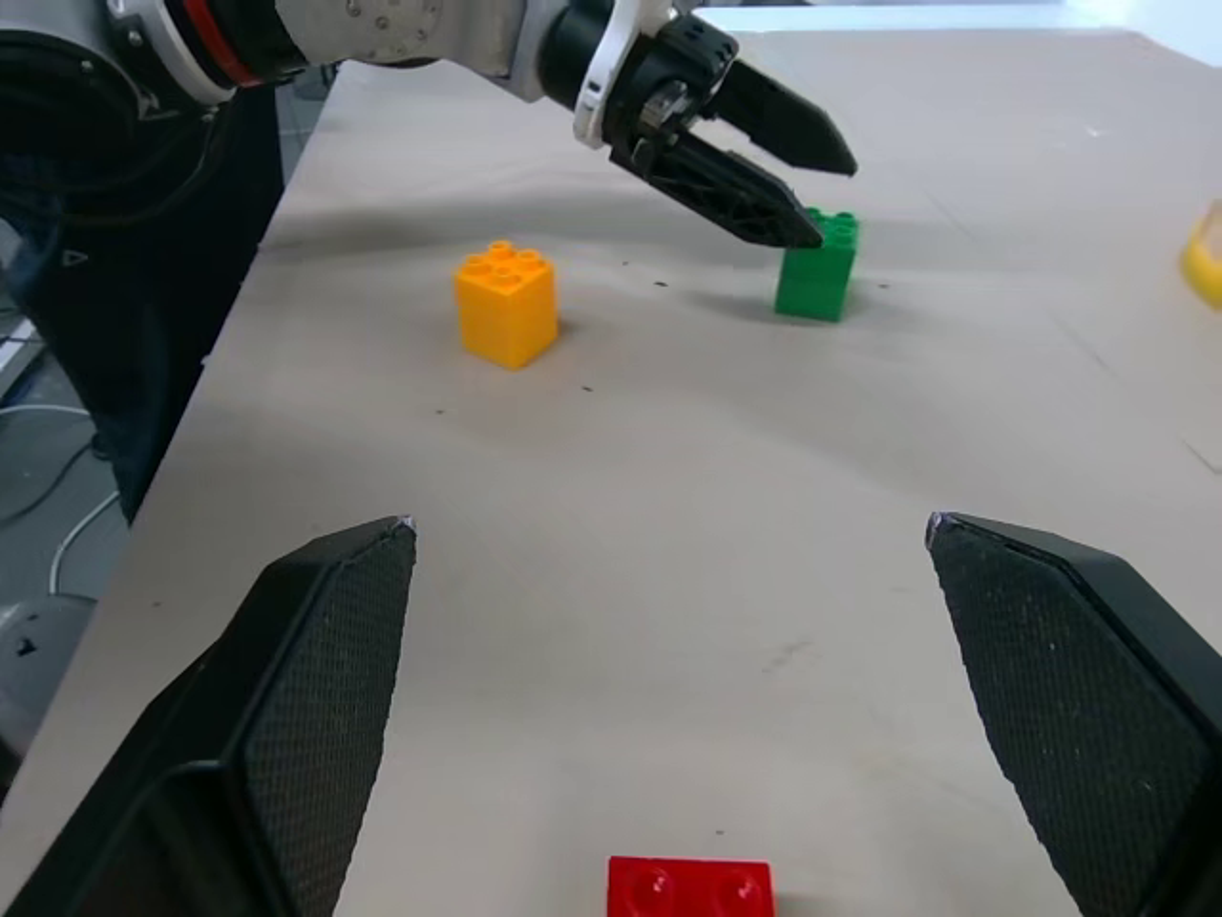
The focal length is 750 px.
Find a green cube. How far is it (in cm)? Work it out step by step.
Pixel: (818, 270)
Edges: (807, 317), (827, 214)
Apparent span = √((827 − 807)² + (317 − 214)²) = 105 px
Actual span ≈ 4.6 cm
Depth = focal length × actual span / apparent span = 750 × 4.6 / 105 = 32.9 cm
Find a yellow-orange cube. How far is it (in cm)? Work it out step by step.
Pixel: (505, 302)
Edges: (505, 241), (505, 367)
Apparent span = 367 − 241 = 126 px
Actual span ≈ 5.1 cm
Depth = focal length × actual span / apparent span = 750 × 5.1 / 126 = 30.4 cm
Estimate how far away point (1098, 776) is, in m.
0.07
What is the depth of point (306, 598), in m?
0.07
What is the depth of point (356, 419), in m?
0.28
